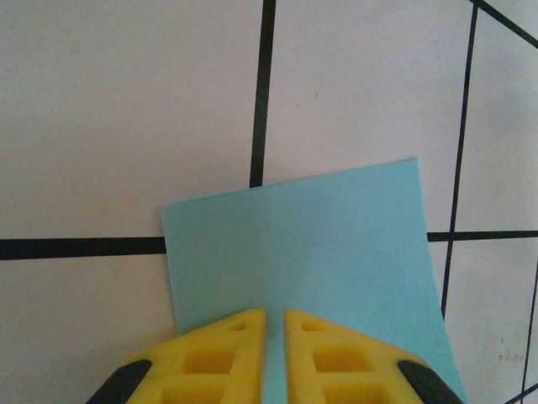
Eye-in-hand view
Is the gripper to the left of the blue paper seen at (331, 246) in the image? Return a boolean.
true
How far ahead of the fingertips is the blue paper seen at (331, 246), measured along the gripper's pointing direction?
approx. 0.8 inches
